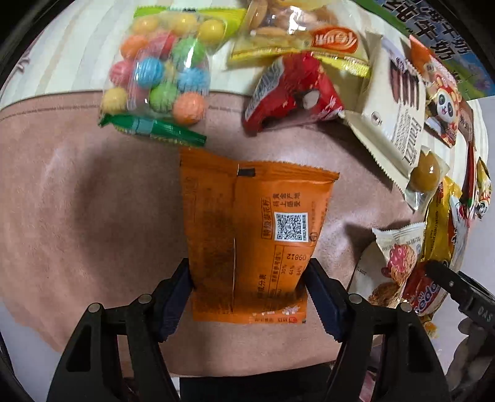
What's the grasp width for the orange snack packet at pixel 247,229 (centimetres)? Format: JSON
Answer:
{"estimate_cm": 6.1}
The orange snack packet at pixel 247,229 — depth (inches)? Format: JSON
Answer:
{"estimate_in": 3.3}
